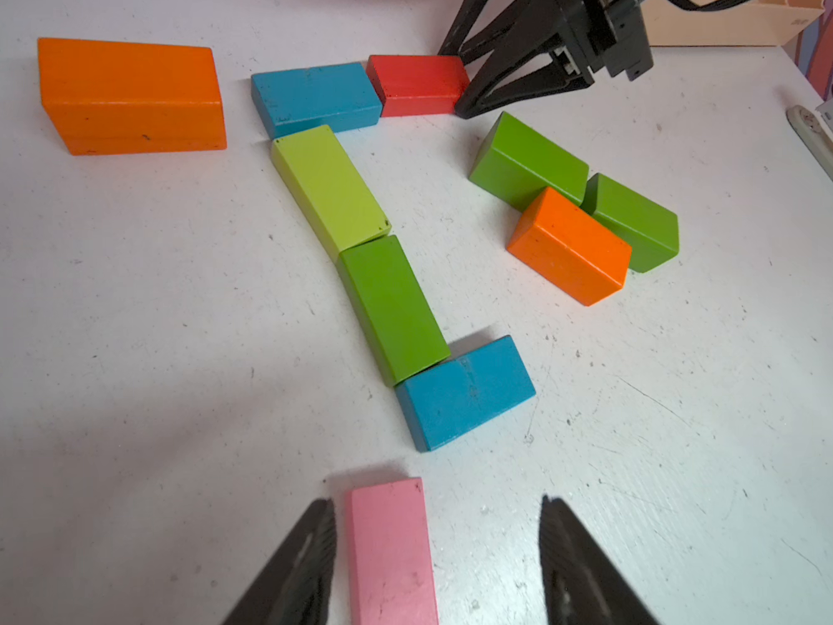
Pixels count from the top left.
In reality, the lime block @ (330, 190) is 0.032 meters wide.
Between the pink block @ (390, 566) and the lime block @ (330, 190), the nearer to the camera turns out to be the pink block.
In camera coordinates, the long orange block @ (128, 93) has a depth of 0.162 meters.
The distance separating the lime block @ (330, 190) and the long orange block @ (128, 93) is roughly 0.083 meters.
